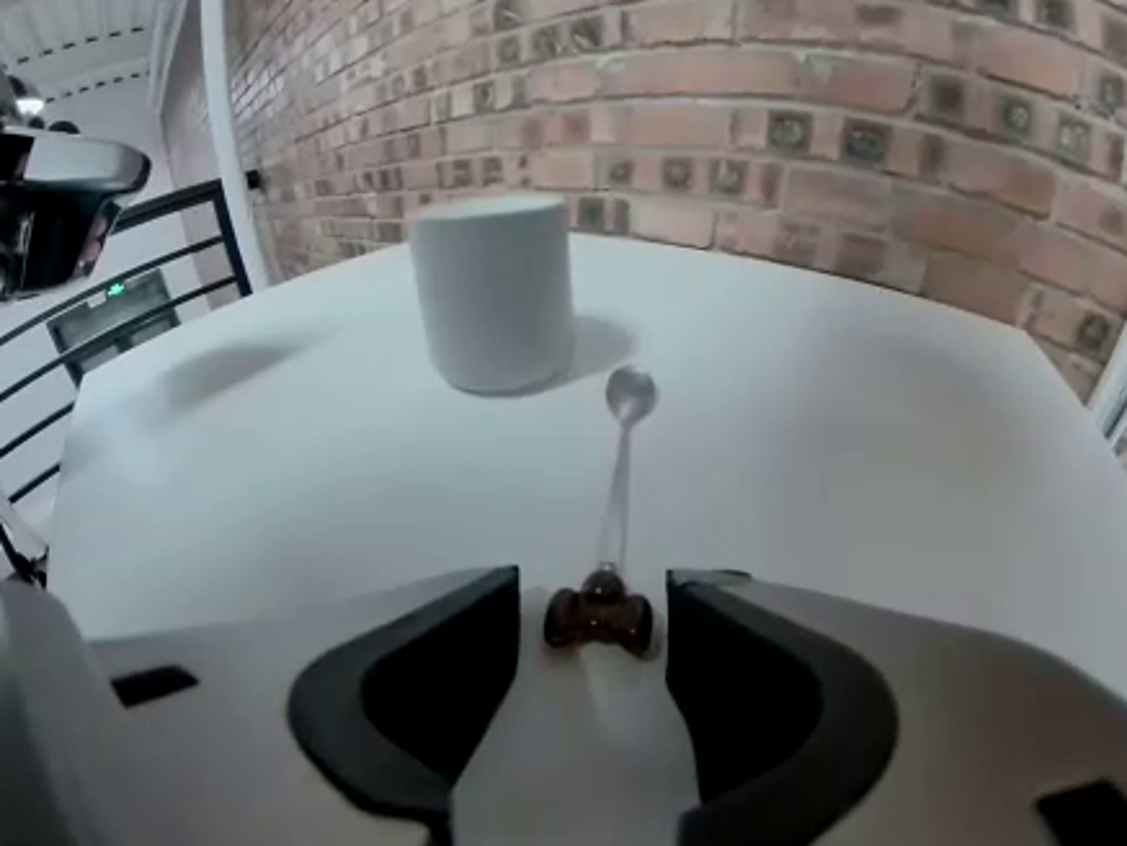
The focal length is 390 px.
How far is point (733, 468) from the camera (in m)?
0.15
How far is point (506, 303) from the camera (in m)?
0.17
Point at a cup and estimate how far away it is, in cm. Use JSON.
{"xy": [493, 261], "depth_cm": 16.1}
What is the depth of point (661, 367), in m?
0.22
